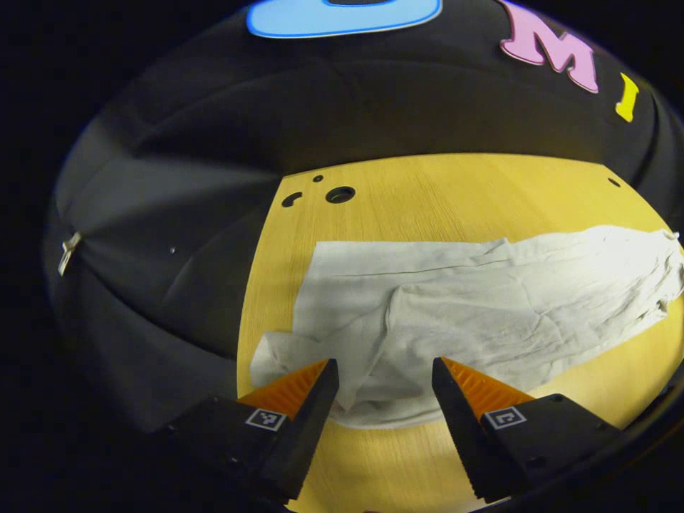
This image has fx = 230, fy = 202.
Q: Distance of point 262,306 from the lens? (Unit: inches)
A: Maybe 9.7 inches.
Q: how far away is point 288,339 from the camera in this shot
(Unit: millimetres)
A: It's roughly 206 millimetres from the lens.
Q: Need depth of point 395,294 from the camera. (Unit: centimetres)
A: 21.8 centimetres from the camera.
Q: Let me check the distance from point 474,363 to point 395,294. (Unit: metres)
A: Around 0.108 metres, point to point.
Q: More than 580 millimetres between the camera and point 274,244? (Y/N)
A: N
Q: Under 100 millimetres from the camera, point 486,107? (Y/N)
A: N
